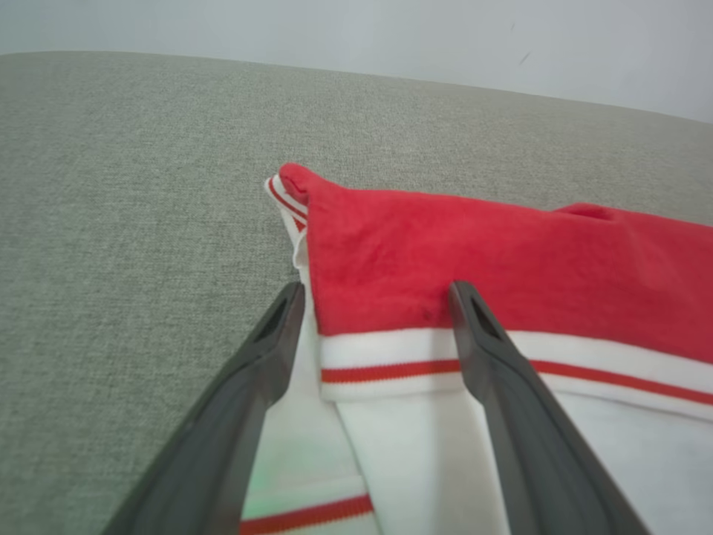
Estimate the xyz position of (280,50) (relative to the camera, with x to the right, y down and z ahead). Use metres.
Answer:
(-0.098, -0.280, 0.476)

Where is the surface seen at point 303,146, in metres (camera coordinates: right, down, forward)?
(-0.029, -0.065, 0.201)

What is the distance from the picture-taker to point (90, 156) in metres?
0.18

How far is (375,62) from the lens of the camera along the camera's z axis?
0.49m

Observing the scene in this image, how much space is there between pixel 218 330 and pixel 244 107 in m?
0.16

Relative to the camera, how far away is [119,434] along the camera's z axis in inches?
3.87

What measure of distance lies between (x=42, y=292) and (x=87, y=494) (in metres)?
0.07

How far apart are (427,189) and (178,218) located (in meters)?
0.12

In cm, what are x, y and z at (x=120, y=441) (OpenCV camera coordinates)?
(-6.5, 4.8, 9.7)

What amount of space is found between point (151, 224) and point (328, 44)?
42.7 centimetres

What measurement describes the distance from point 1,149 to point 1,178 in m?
0.03

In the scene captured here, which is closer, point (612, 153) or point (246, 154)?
point (246, 154)

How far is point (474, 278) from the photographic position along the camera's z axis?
0.12 meters

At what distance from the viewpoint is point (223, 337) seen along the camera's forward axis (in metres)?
0.12

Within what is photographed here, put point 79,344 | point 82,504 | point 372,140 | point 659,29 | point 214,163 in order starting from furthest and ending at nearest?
point 659,29, point 372,140, point 214,163, point 79,344, point 82,504

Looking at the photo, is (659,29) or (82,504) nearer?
(82,504)

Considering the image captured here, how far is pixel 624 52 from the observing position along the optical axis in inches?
19.31

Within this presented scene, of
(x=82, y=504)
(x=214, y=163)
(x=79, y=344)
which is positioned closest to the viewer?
(x=82, y=504)

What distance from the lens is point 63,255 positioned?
134 millimetres

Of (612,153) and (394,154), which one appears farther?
(612,153)

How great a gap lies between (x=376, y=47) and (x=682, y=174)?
386 millimetres

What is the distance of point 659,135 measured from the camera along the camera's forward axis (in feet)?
0.97

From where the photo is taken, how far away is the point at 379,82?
0.954 ft
